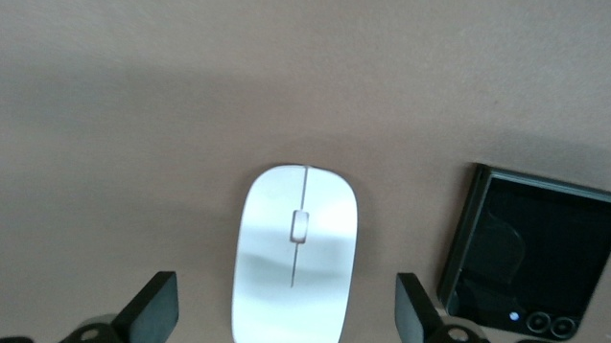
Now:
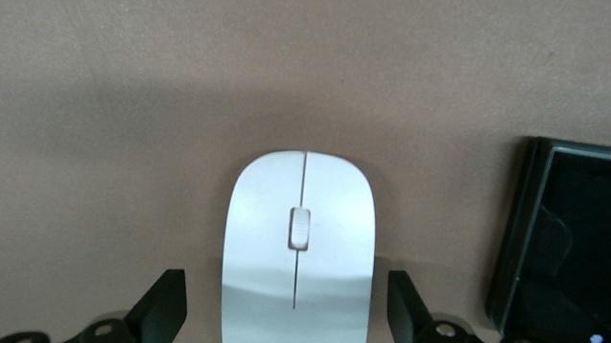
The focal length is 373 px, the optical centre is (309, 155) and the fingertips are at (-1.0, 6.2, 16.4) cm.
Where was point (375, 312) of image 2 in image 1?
[352, 291]
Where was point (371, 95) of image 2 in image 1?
[359, 124]
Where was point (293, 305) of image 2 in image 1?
[291, 284]
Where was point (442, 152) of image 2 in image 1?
[411, 171]
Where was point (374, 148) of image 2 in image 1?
[359, 166]
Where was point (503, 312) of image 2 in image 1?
[448, 295]
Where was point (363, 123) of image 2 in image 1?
[351, 145]
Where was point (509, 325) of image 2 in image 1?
[453, 304]
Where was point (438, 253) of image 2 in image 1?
[403, 248]
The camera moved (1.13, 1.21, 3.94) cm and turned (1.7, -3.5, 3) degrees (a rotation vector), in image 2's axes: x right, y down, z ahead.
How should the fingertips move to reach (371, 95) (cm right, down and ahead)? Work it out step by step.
In image 1: (359, 124)
Lens distortion: small
Corrected for the turn = (359, 124) rotated by (-1.7, 3.5, -3) degrees = (381, 132)
Shift in y = 132 - 95 = 37 px
Pixels from centre = 132 - 155 = -23 px
Depth = (focal length * move down - pixels from centre * move ahead) / shift = (373 * 1.21 - (-23) * 3.94) / 37 = (451.33 - (-90.62)) / 37 = 541.95 / 37 = 14.6 cm
Right of the camera = (x - centre x) * depth / focal length = (371 - 309) * 14.6 / 373 = 2.4 cm
Down from the camera = (y - centre y) * depth / focal length = (95 - 155) * 14.6 / 373 = -2.3 cm
From the fingertips = (right, down, depth) - fingertips = (2.4, -2.3, 14.6) - (-1.0, 6.2, 16.4) = (3.4, -8.5, -1.8) cm
Between the fingers? no
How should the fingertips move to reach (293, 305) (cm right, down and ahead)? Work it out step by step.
In image 1: (291, 284)
Lens distortion: small
Corrected for the turn = (291, 284) rotated by (-1.7, 3.5, -3) degrees = (321, 297)
Shift in x = 321 - 293 = 28 px
Pixels from centre = 321 - 309 = 12 px
Depth = (focal length * move right - pixels from centre * move ahead) / shift = (373 * 1.13 - 12 * 3.94) / 28 = (421.49 - 47.28) / 28 = 374.21 / 28 = 13.4 cm
Right of the camera = (x - centre x) * depth / focal length = (293 - 309) * 13.4 / 373 = -0.6 cm
Down from the camera = (y - centre y) * depth / focal length = (305 - 155) * 13.4 / 373 = 5.4 cm
From the fingertips = (right, down, depth) - fingertips = (-0.6, 5.4, 13.4) - (-1.0, 6.2, 16.4) = (0.4, -0.8, -3.0) cm
Between the fingers? maybe
